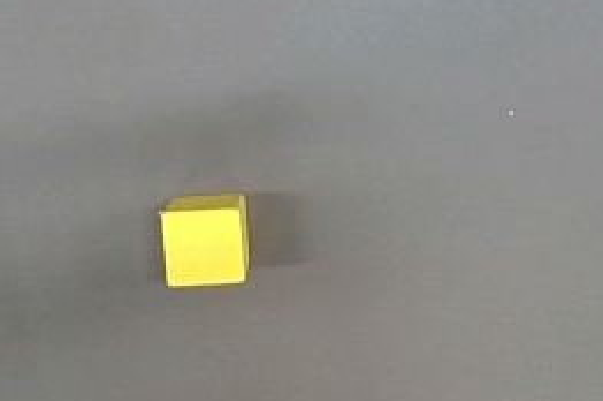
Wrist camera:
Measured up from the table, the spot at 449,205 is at 0.000 metres.
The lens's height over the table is 0.591 metres.
